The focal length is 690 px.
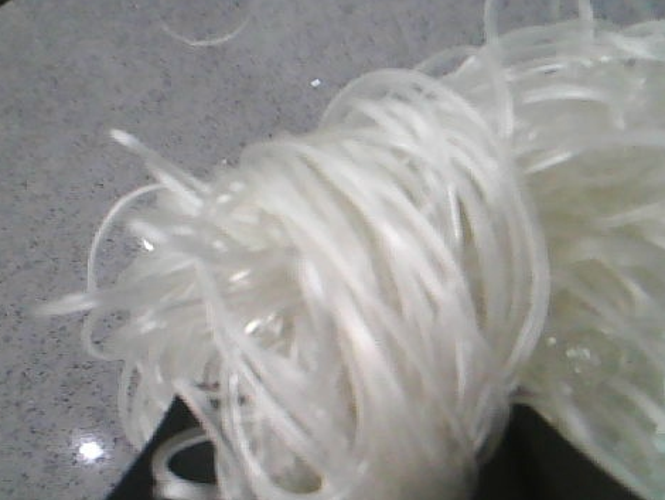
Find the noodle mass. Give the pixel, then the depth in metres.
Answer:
(443, 303), 0.089 metres

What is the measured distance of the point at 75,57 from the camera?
2.261 feet

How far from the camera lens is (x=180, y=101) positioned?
1.848ft

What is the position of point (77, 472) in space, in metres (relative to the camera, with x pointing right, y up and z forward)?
(-0.138, -0.120, 0.379)

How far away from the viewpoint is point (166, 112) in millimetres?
562

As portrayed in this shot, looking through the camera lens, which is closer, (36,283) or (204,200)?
(204,200)

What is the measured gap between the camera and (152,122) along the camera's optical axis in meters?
0.56

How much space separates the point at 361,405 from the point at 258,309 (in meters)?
0.02

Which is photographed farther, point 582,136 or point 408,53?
point 408,53

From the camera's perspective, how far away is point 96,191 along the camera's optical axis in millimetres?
533

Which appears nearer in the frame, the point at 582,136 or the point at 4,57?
the point at 582,136

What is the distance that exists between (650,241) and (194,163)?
42.3 centimetres

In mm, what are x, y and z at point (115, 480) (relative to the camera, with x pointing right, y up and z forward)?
(-113, -120, 366)

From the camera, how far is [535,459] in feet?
0.27

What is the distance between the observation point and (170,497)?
0.08 metres

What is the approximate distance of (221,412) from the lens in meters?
0.09

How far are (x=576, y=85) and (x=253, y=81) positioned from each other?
1.469ft

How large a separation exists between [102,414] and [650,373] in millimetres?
347
